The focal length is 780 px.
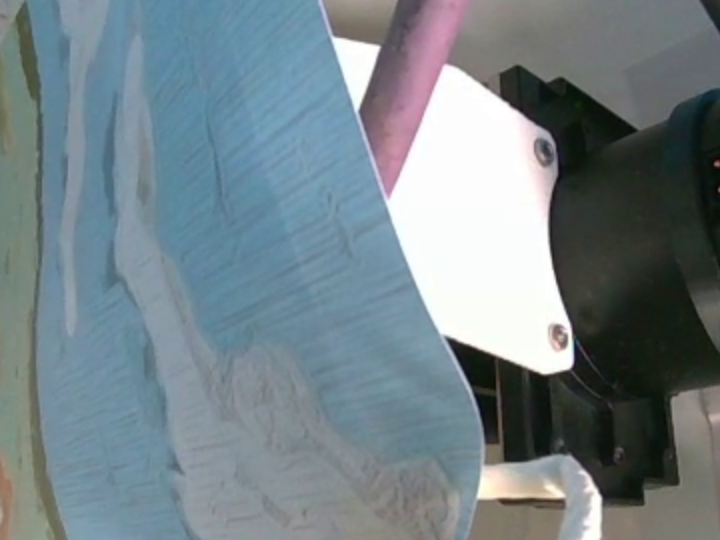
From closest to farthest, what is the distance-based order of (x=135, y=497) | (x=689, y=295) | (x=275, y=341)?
(x=275, y=341)
(x=689, y=295)
(x=135, y=497)

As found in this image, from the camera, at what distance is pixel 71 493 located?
0.634 feet

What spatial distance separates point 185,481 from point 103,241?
0.053m

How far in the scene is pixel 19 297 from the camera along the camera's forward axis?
22.2 cm

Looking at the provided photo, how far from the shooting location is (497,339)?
13.7 centimetres

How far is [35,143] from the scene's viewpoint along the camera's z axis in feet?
0.659

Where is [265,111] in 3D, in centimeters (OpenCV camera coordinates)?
(-1.2, -2.1, 10.7)

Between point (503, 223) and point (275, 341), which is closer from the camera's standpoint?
point (275, 341)

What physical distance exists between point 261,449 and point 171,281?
0.035m

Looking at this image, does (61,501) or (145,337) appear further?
(61,501)

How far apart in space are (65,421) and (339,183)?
128 mm

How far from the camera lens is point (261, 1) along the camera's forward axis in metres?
0.105

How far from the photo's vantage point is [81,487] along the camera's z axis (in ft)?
0.616

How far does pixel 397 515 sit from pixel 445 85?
0.082 metres

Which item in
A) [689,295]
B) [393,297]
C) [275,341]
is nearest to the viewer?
[393,297]

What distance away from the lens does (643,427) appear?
0.171 meters

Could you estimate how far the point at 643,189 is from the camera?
143 millimetres

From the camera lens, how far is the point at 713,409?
247 mm

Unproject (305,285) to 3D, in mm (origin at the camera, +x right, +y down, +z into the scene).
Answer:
(-7, 2, 105)

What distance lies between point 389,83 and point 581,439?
0.283 feet

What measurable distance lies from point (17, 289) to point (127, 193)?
0.091 m

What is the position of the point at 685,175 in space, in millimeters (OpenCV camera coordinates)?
(58, -17, 135)

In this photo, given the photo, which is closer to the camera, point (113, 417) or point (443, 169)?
point (443, 169)
